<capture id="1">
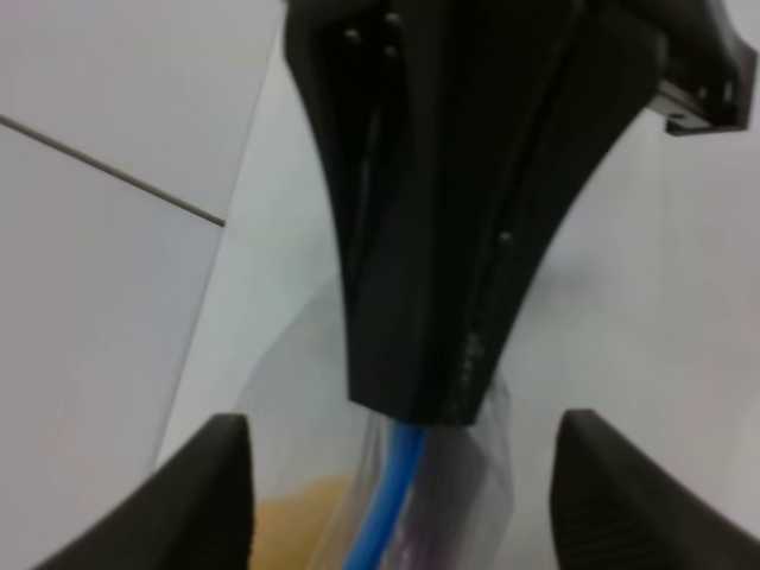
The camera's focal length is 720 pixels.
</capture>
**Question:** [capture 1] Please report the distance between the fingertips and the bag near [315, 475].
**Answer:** Roughly 27.0 cm.

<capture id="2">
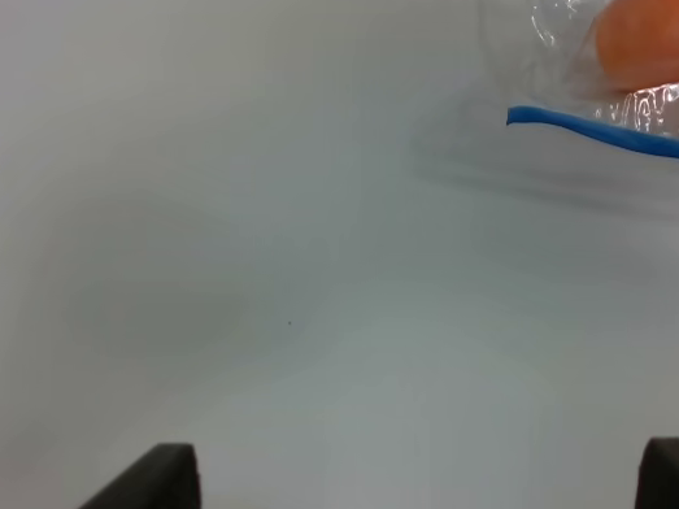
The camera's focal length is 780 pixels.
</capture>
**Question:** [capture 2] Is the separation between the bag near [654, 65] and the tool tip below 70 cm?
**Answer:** Yes.

